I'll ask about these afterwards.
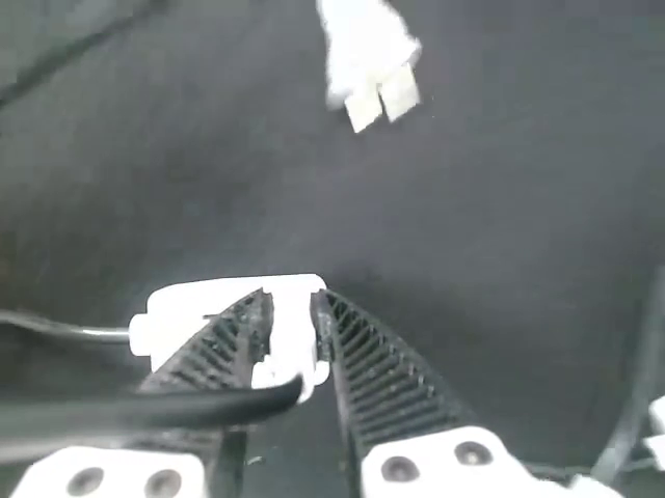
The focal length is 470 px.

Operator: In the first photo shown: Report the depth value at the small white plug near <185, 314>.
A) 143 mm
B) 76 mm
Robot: A) 143 mm
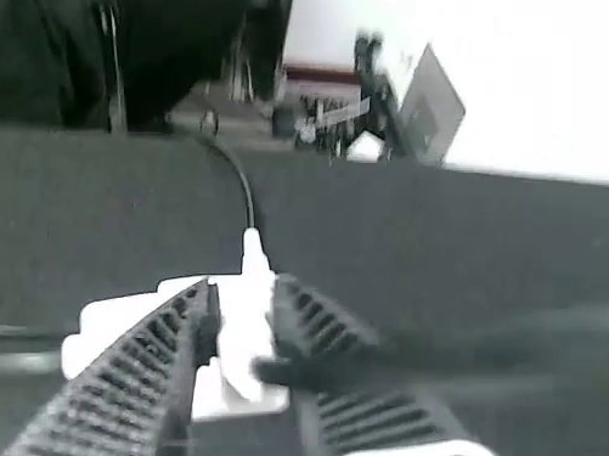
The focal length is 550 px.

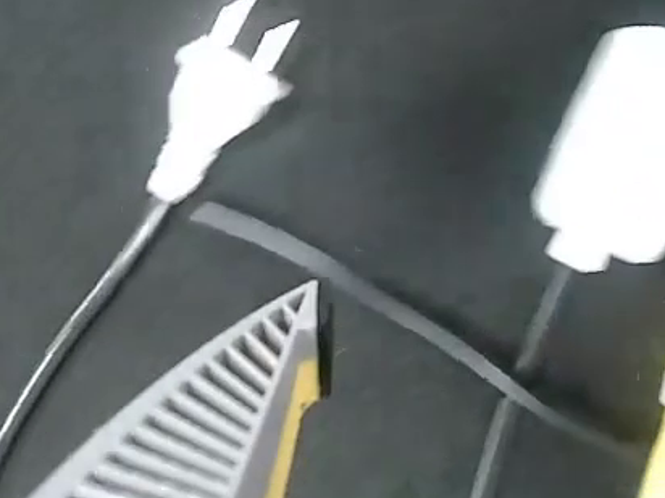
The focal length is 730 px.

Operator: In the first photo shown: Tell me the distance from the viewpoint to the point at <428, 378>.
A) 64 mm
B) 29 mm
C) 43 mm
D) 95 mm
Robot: D) 95 mm
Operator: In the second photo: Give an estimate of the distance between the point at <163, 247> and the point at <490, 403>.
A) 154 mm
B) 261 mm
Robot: A) 154 mm
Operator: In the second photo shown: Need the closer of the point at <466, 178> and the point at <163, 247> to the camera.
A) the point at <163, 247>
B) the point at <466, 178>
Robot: A) the point at <163, 247>
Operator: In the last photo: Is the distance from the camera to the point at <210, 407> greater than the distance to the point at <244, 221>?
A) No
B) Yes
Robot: A) No
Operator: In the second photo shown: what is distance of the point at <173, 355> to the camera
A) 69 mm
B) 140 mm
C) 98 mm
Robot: C) 98 mm
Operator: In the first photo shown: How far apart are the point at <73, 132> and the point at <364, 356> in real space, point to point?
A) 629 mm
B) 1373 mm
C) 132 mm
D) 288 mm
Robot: C) 132 mm
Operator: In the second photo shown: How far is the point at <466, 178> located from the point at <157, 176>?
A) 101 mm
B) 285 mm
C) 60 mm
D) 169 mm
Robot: D) 169 mm
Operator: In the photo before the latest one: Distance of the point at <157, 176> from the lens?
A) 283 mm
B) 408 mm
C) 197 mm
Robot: A) 283 mm
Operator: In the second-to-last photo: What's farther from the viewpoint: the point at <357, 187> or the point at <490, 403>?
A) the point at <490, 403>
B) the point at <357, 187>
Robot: B) the point at <357, 187>
